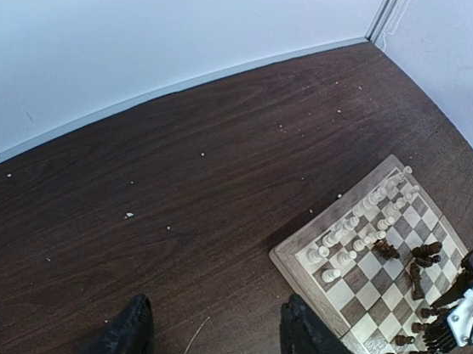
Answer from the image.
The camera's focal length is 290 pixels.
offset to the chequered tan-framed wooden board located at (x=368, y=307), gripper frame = Right 193 mm, then down 206 mm, then forward 131 mm
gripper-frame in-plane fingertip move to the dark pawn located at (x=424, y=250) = Right 295 mm, then down 161 mm
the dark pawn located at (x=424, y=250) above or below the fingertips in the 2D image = Above
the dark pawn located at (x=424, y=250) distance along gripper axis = 177 mm
